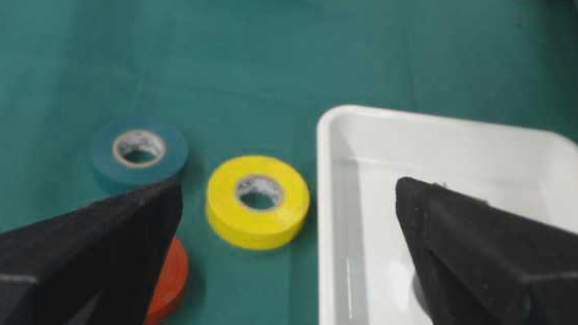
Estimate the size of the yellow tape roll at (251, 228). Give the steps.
Physical span ≈ 7.1 cm
Edge pixels: (207, 202), (309, 202)
Apparent span = 309 − 207 = 102 px
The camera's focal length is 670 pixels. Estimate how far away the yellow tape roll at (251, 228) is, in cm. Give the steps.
Depth = focal length × physical span / apparent span = 670 × 7.1 / 102 = 46.6 cm
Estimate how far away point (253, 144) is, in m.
0.525
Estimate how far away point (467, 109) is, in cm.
60.5
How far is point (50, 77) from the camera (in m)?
0.533
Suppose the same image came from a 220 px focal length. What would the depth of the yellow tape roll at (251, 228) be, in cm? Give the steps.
Depth = focal length × physical span / apparent span = 220 × 7.1 / 102 = 15.3 cm
